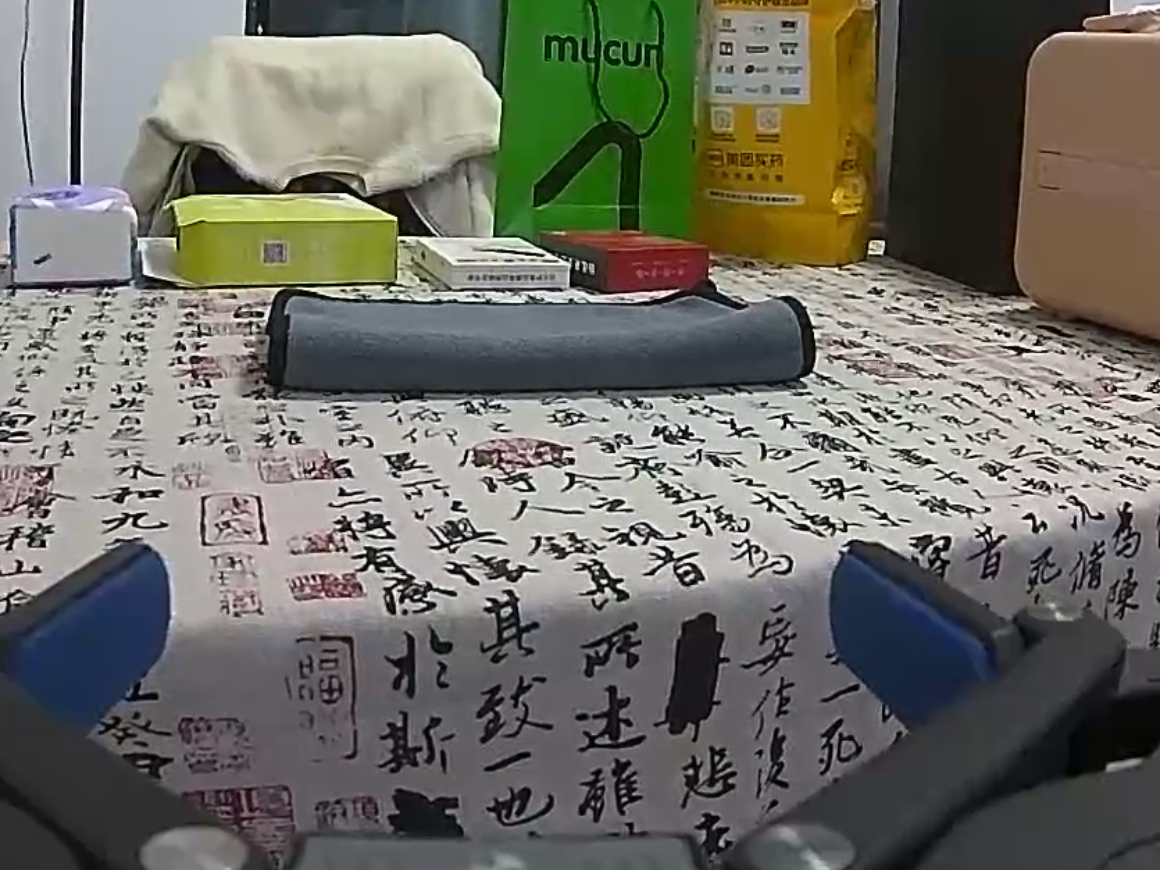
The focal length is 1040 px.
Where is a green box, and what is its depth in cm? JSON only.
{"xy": [282, 238], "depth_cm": 78.5}
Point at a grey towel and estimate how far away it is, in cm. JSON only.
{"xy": [538, 339], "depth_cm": 53.2}
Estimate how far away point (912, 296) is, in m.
0.856
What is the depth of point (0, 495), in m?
0.357
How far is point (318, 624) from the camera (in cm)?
28.9
